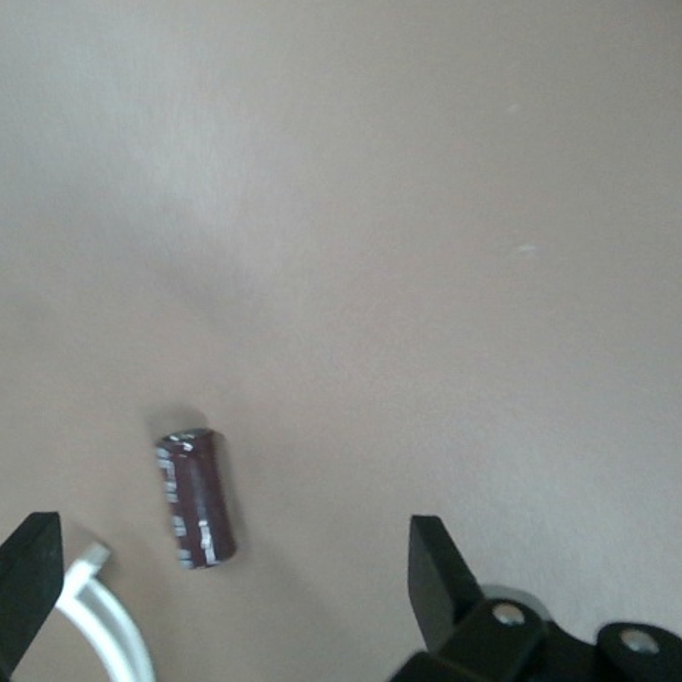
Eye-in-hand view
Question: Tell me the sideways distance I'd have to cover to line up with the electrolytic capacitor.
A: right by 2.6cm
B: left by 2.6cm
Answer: B

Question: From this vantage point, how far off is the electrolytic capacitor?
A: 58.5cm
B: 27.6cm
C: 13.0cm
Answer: B

